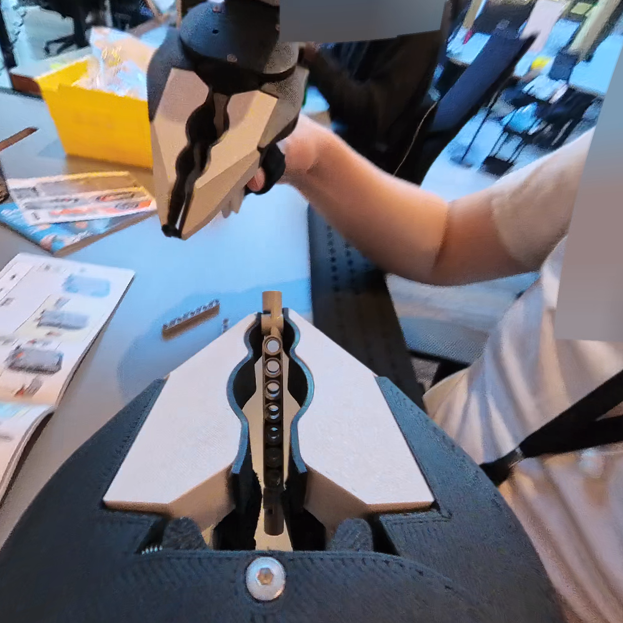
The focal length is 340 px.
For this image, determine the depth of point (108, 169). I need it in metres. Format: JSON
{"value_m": 0.544}
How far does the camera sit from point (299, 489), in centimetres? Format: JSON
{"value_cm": 7.2}
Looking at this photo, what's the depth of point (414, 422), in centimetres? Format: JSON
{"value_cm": 8.2}
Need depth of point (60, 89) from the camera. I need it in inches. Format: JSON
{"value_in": 19.2}
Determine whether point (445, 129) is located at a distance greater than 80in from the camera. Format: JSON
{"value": false}
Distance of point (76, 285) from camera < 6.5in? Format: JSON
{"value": false}
